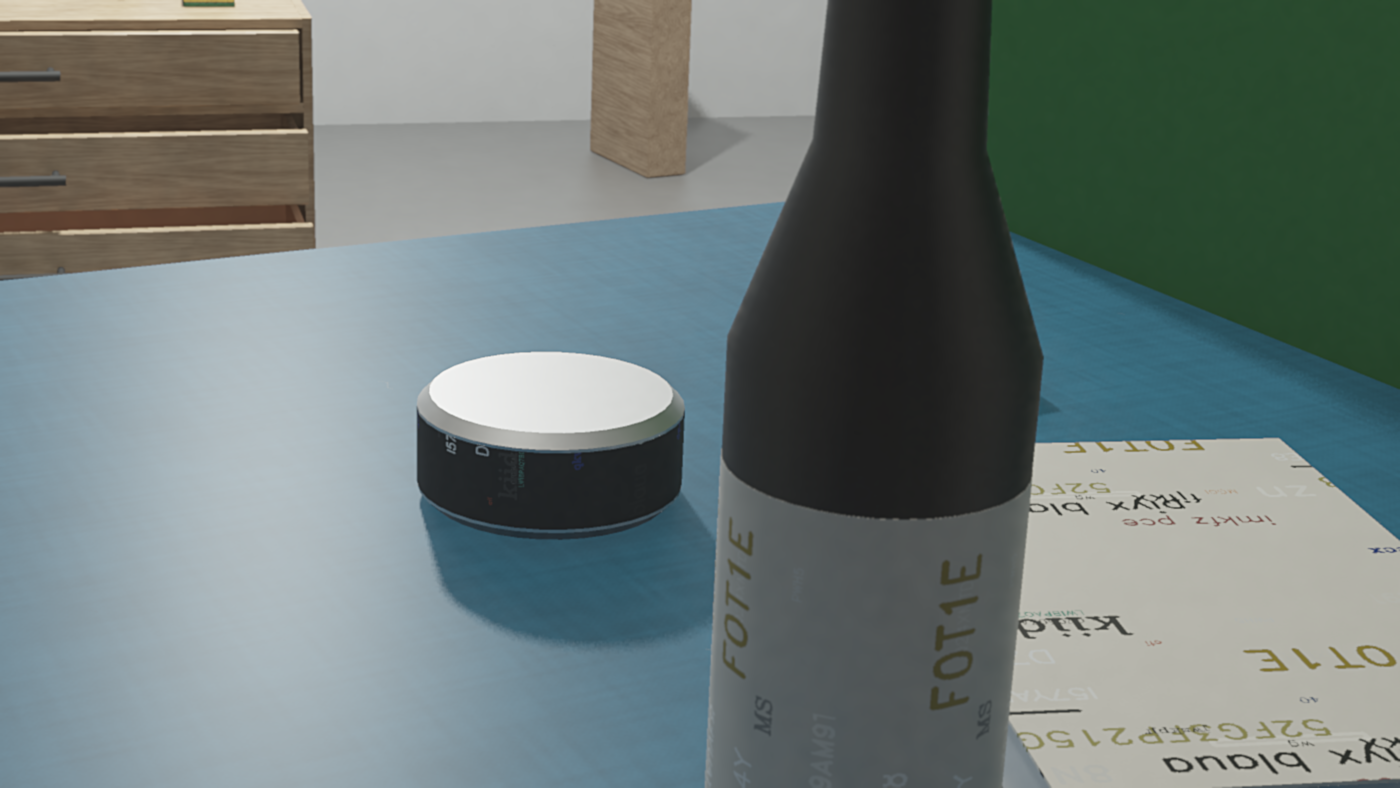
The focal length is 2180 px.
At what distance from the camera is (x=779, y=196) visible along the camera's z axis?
3694mm

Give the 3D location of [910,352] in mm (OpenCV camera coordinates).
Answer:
(37, -7, 385)

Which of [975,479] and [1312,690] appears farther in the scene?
[1312,690]

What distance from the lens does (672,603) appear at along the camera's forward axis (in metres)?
0.63

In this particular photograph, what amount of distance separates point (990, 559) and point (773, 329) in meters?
0.06

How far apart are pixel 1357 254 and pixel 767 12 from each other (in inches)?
136.05

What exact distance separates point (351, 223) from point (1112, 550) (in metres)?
2.89

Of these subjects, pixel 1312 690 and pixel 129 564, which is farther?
pixel 129 564

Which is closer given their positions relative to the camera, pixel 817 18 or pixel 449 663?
pixel 449 663

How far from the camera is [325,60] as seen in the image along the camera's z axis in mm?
4031

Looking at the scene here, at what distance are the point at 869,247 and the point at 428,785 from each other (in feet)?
0.68

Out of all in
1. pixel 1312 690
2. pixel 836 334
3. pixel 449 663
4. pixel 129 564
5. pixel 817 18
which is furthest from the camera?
pixel 817 18

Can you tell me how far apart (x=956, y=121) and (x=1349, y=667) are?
24.1 cm

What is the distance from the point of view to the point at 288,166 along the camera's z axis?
7.704 feet

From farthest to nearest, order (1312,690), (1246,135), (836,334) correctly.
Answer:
(1246,135) → (1312,690) → (836,334)

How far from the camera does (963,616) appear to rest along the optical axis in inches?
15.88

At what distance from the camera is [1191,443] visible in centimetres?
71.0

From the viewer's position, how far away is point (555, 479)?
657 millimetres

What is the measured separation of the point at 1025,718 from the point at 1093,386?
0.32 meters

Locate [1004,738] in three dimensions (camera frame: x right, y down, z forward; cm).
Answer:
(6.0, 6.8, 42.9)

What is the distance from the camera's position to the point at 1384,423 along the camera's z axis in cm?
80.1

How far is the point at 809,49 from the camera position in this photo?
428.2cm

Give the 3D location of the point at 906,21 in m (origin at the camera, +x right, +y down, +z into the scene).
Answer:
(0.036, -0.065, 0.378)
